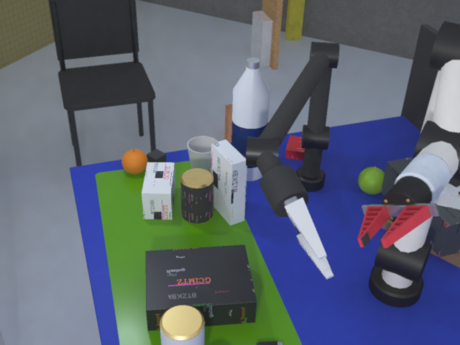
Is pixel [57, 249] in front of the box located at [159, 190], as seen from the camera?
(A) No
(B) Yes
(A)
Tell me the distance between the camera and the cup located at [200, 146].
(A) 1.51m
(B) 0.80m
(A)
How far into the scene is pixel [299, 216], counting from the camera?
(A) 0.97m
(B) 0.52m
(A)
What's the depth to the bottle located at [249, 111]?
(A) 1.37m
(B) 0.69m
(A)
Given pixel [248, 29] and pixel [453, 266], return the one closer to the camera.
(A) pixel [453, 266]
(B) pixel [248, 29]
(A)
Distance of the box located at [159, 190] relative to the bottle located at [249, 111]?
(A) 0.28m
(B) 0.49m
(A)
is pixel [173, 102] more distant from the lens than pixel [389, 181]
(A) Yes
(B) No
(A)
